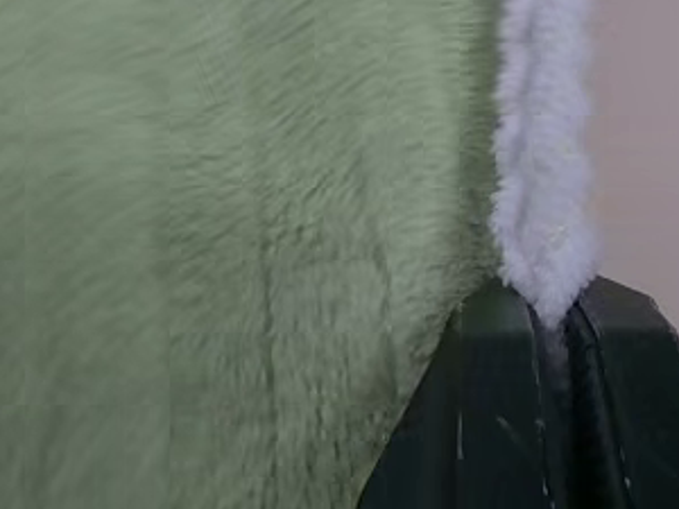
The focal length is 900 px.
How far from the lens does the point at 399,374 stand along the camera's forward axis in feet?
0.285

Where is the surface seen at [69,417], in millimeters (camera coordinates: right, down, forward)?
(-25, 15, 89)

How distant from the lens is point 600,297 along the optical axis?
3.10 inches

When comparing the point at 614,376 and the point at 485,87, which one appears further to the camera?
the point at 485,87

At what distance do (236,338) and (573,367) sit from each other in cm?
3.4

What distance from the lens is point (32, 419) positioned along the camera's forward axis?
8.9 cm

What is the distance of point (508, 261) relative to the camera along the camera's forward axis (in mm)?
88

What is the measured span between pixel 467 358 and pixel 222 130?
42 mm

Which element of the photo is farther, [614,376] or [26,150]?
[26,150]

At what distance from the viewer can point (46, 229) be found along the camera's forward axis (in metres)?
0.096

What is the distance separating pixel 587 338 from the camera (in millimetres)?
73

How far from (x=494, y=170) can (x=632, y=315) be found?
0.025m

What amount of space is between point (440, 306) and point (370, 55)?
3.1 centimetres

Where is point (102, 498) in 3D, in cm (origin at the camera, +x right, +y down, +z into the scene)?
(-2.1, 2.2, 8.6)

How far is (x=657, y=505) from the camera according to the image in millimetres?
60

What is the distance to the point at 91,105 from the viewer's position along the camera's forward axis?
0.101 m

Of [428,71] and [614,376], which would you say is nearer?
[614,376]

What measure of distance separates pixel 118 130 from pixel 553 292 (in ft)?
0.164

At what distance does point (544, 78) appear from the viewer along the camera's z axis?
0.096m

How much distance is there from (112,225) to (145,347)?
0.045 ft

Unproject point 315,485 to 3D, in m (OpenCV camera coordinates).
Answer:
(-0.002, 0.022, 0.085)
